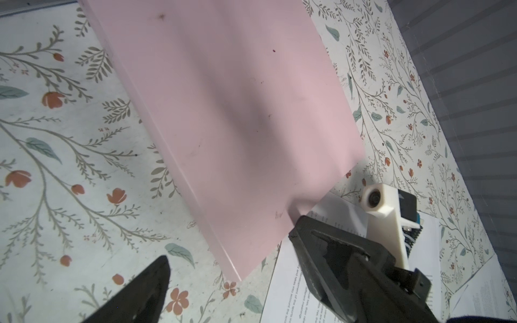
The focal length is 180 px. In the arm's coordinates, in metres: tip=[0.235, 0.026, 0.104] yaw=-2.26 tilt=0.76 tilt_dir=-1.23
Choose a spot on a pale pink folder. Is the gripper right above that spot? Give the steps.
Pale pink folder: at (225, 70)
Going straight down, the gripper lands at: (223, 239)
Error right in the picture ≈ -0.003 m
Error up in the picture ≈ 0.141 m
Picture right, in the arm's axes = (cos(yaw), sin(yaw)) = (cos(-2.26), sin(-2.26)) = (-0.636, -0.772)
Picture up, in the arm's axes = (-sin(yaw), cos(yaw)) = (0.772, -0.636)
Move = error right × picture right + error up × picture up = -0.003 × (-0.636, -0.772) + 0.141 × (0.772, -0.636) = (0.111, -0.087) m
Goal = tip + move = (0.235, 0.026) + (0.111, -0.087) = (0.346, -0.061) m
Length of the move = √(0.111² + (-0.087)²) = 0.141 m
Lined up (within 0.02 m)? 0.141 ≥ 0.02, so no
